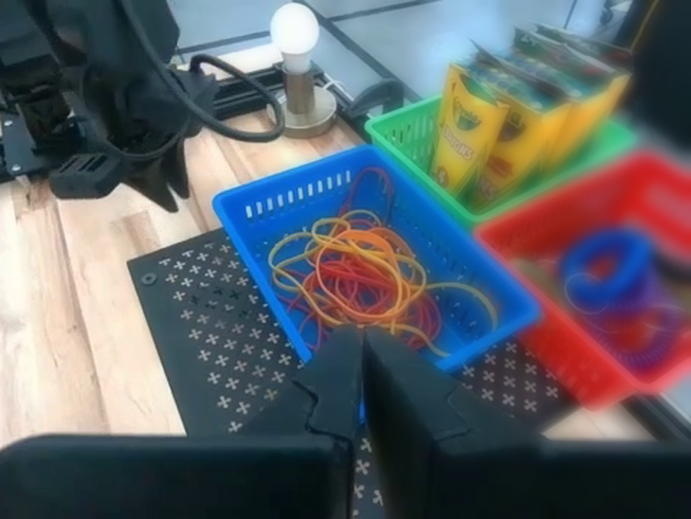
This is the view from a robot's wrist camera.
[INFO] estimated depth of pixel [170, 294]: 0.291 m.
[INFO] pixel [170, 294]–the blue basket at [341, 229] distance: 0.118 m.
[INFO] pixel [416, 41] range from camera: 2.717 m.
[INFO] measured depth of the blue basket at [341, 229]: 0.310 m.
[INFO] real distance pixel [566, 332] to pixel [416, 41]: 2.827 m.
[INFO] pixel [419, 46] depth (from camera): 2.677 m.
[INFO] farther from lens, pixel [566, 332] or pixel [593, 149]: Pixel [593, 149].
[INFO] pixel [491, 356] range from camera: 0.271 m.
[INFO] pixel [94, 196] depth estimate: 0.347 m.
